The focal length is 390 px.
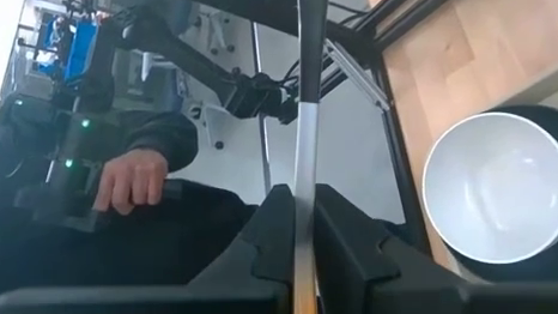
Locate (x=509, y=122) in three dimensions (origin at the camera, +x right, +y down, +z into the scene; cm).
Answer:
(23.4, -3.5, 39.6)

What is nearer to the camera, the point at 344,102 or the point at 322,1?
the point at 322,1

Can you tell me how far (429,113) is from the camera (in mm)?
558

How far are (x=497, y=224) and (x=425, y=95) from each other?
0.674 ft

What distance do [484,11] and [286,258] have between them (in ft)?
1.817

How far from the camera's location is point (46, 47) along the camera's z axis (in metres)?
3.194

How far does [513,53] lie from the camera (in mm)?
463

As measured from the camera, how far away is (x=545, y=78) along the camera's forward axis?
41.2 cm

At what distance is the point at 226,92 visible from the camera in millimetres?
755

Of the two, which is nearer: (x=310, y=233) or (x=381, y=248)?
(x=381, y=248)

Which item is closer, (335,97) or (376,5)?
(376,5)

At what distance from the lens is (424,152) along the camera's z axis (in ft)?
1.835

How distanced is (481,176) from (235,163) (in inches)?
98.11

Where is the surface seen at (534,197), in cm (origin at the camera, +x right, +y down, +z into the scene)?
(27.6, 4.3, 42.5)

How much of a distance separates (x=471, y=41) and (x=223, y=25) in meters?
3.210

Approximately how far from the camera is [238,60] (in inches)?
127.10

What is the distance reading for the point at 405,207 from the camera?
57.4 centimetres

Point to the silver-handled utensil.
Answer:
[303, 148]
